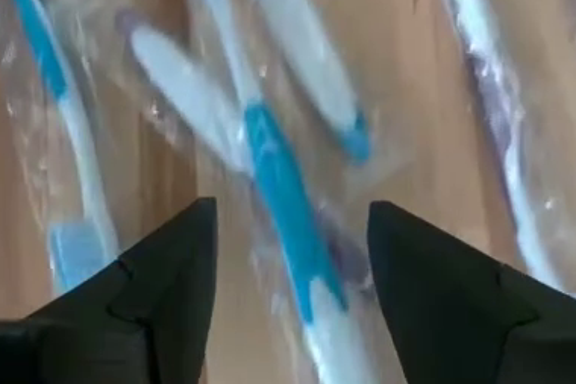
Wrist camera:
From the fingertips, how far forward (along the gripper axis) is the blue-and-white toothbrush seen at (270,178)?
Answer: 31 mm.
